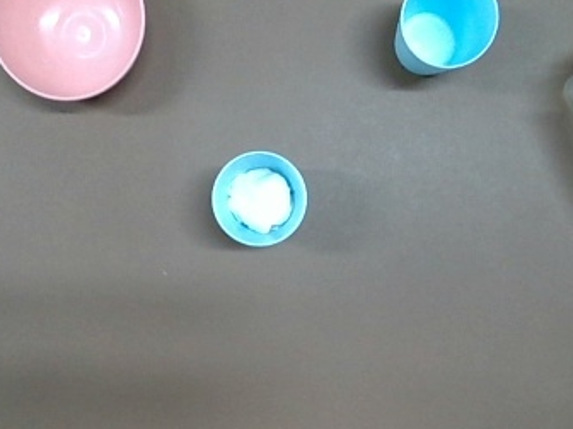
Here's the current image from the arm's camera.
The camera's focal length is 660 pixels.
Q: camera to point (173, 137) distance pls
[m] No need to be exact.
A: 0.61 m
Q: Could you tell me how far apart point (399, 409) and point (132, 142) really are (m)? No need to be exact.
A: 0.36 m
Q: how far away is point (399, 409) from the camera in this shot
[m] No need to be exact.
A: 0.62 m
Q: Calculate the distance from point (352, 337) to point (570, 167). [m] No need to be exact.
A: 0.25 m
Q: Point (570, 167) — depth (m)? No need to be exact.
A: 0.62 m
Q: Given 0.3 m, is point (132, 142) nearer the camera than that? (Y/N)
A: N
